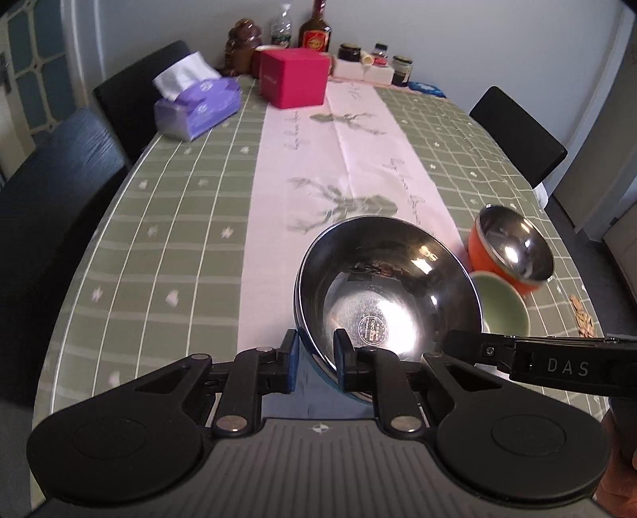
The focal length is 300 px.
Report the depth value at pixel column 510, row 447. Answer in a sentence.
Answer: Pixel column 510, row 447 sits 43 millimetres from the camera.
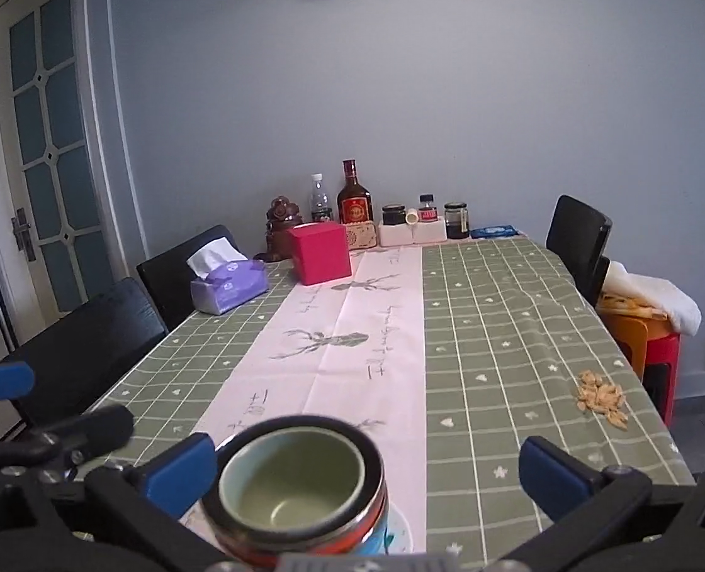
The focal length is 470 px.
Report the depth value at pixel column 150, row 199. Answer in a sentence.
Answer: Pixel column 150, row 199 sits 1521 millimetres from the camera.
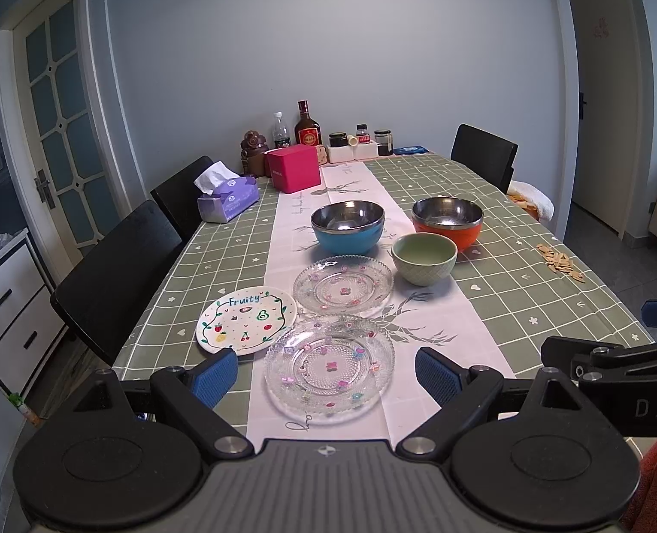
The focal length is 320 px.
Report the depth value at pixel column 372, row 8. Answer in a sentence.
Answer: Pixel column 372, row 8 sits 942 millimetres from the camera.
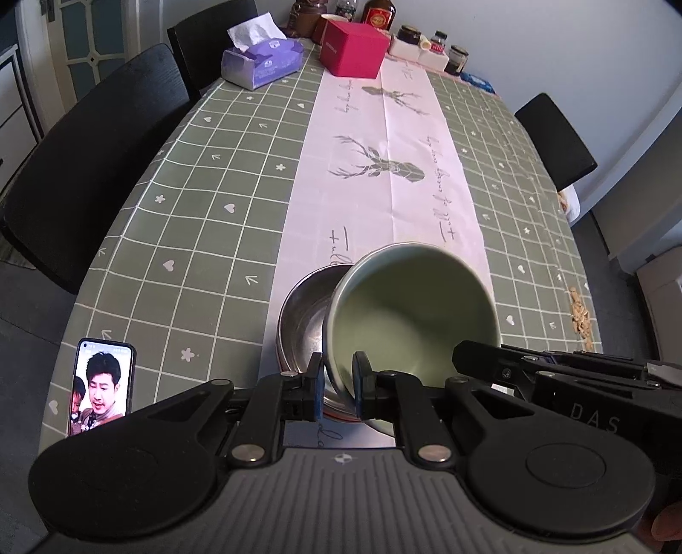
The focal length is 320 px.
Report the depth value at pixel column 284, row 381. Answer in a sentence.
Answer: Pixel column 284, row 381 sits 103 millimetres from the camera.
